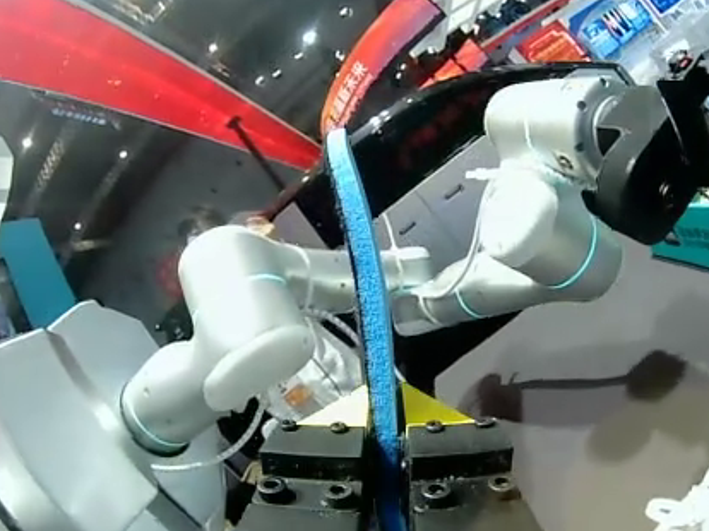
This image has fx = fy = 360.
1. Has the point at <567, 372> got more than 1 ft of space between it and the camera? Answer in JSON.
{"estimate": true}
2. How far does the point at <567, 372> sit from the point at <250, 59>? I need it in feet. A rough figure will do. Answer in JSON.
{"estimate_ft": 22}
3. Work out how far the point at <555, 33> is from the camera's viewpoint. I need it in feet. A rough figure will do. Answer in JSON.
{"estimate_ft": 18}
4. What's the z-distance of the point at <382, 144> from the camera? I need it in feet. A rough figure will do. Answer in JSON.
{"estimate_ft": 9}
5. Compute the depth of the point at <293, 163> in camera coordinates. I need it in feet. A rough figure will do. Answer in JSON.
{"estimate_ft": 23}
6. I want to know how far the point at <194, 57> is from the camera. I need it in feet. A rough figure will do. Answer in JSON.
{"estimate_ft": 15}
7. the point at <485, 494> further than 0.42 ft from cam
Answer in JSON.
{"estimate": false}
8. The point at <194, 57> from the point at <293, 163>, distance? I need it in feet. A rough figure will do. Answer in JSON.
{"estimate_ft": 10}
